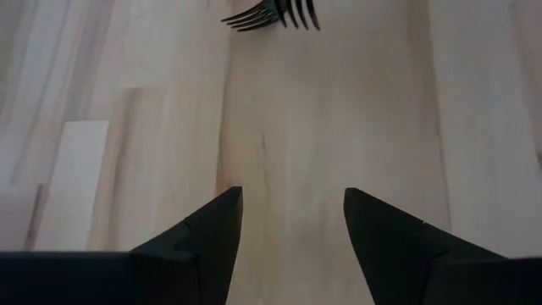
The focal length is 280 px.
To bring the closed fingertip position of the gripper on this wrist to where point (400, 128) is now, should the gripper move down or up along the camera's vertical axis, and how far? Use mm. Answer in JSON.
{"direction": "up", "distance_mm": 35}

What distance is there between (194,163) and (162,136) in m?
0.034

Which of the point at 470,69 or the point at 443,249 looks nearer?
the point at 443,249

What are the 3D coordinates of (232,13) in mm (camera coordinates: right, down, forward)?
(-31, -110, 212)

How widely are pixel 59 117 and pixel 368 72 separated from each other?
241 millimetres

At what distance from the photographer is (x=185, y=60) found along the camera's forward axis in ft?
0.689

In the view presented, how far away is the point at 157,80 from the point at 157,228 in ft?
0.365

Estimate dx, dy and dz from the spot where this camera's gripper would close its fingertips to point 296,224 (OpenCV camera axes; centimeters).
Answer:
(0.4, 2.2, 5.5)

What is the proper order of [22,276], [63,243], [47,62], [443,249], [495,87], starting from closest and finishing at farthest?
1. [22,276]
2. [443,249]
3. [495,87]
4. [63,243]
5. [47,62]

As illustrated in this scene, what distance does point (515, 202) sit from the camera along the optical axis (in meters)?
0.146

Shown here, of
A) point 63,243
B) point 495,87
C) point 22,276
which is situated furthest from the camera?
point 63,243

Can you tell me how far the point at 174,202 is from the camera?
0.183 m

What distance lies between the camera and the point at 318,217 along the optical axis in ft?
0.536

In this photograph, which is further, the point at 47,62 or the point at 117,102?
the point at 47,62

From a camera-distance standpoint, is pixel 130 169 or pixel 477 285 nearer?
pixel 477 285

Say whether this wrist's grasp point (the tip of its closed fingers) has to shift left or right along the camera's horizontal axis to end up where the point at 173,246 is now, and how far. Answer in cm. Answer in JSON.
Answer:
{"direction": "left", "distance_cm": 3.2}

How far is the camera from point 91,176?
0.201 meters

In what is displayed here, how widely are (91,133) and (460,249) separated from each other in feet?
0.784

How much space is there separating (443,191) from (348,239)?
2.36 inches

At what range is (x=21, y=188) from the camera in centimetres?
21.1

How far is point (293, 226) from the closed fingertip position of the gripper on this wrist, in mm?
60

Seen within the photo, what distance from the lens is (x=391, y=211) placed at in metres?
0.082

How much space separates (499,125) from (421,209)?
0.219 ft

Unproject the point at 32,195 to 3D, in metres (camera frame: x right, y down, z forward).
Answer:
(-0.184, 0.031, 0.207)

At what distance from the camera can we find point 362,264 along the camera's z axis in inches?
3.51

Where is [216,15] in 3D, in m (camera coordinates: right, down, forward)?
(-0.044, -0.110, 0.215)

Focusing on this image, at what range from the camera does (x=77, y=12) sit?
0.809 ft
